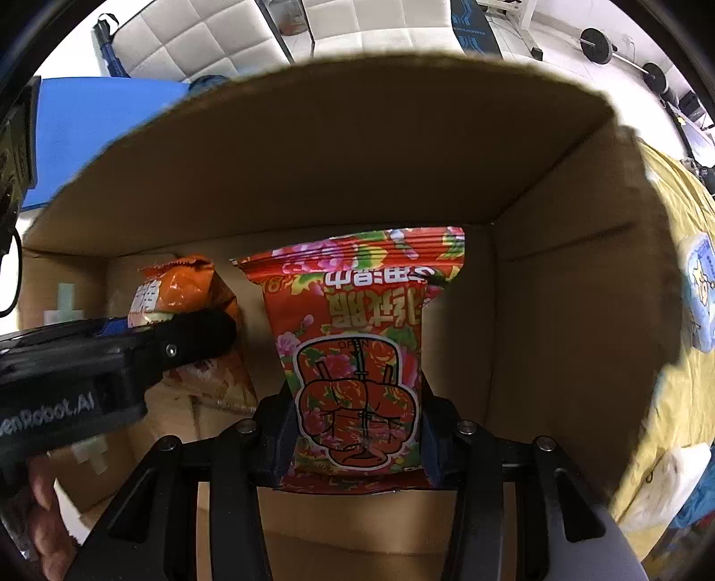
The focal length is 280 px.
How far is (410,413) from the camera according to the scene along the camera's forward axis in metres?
0.08

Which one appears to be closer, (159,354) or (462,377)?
(159,354)

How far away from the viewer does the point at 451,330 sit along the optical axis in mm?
140

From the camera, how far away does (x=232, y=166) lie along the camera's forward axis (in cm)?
7.8

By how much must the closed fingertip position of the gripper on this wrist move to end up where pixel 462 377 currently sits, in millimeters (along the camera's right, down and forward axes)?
(58, 4, 11)

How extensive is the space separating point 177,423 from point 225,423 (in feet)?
0.17

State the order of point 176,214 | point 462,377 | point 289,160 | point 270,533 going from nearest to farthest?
point 289,160 < point 176,214 < point 462,377 < point 270,533

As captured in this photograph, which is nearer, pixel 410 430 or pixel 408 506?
pixel 410 430

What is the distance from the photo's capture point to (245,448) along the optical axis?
0.212 ft

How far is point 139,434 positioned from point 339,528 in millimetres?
200

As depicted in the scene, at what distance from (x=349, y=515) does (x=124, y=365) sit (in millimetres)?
171

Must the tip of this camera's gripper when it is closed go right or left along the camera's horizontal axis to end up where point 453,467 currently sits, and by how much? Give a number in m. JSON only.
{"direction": "right", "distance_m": 0.025}

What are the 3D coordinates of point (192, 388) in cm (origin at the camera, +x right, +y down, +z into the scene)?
(-8.1, 4.2, 11.5)

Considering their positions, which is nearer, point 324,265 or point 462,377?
point 324,265

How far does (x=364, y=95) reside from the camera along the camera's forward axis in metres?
0.05

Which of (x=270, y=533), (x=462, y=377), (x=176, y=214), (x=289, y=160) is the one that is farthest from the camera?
(x=270, y=533)

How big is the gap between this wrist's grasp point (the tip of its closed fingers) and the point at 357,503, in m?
0.10

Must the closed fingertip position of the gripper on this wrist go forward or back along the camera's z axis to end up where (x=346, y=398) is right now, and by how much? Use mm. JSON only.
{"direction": "back", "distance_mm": 44}

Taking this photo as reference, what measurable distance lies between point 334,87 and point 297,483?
5.02 inches

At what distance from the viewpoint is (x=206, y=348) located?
0.361 ft

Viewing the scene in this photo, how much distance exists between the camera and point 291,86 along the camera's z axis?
0.04 meters

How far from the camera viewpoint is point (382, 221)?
0.14 metres

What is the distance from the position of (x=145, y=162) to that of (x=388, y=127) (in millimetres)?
78

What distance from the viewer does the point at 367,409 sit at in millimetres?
85

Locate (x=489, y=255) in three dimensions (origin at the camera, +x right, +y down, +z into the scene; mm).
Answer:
(74, -27, 138)

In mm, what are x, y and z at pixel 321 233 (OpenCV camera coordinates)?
(-19, -39, 150)

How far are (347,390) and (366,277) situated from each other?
3.6 centimetres
